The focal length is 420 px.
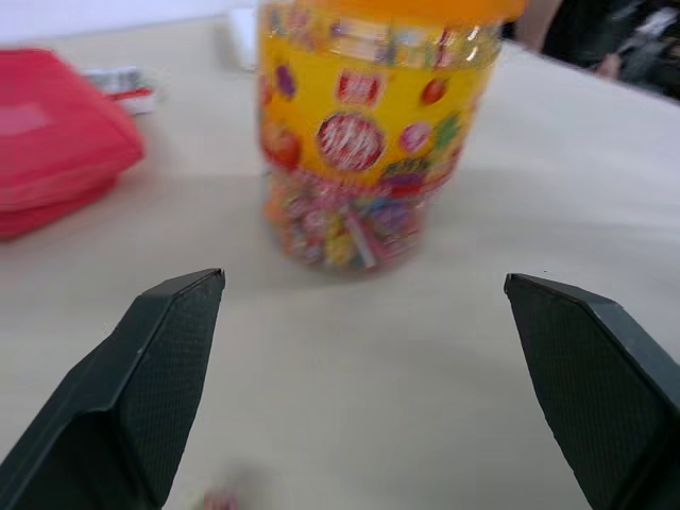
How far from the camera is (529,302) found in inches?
3.62

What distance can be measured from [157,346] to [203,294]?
0.076ft

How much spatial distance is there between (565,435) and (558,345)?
0.053 feet

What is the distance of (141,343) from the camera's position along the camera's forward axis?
0.207 feet

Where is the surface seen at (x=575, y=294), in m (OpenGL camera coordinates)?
(0.044, -0.007, -0.079)

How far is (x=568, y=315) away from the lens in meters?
0.077

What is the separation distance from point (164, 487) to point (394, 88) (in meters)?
0.191

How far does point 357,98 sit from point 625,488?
0.634ft

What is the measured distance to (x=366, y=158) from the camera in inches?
9.24

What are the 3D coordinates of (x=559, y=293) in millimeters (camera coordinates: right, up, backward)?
(43, -7, -81)

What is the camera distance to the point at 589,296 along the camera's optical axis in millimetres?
77

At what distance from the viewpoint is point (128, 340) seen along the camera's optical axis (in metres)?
0.064

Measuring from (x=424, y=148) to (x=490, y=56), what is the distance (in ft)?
0.180

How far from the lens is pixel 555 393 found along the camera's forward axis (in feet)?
0.261

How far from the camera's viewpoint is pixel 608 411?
0.066 metres

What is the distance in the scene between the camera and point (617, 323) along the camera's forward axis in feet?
0.226

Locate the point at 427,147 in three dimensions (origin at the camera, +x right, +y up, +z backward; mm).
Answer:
(48, 61, -232)

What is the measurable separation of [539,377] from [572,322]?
1.7 centimetres
